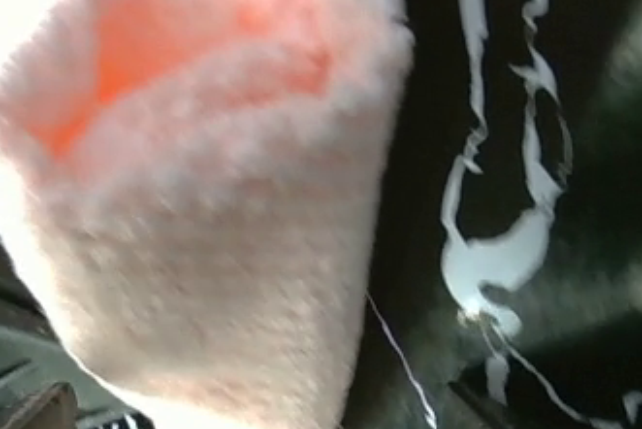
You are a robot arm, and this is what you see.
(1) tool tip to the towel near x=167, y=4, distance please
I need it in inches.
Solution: 2.9 inches
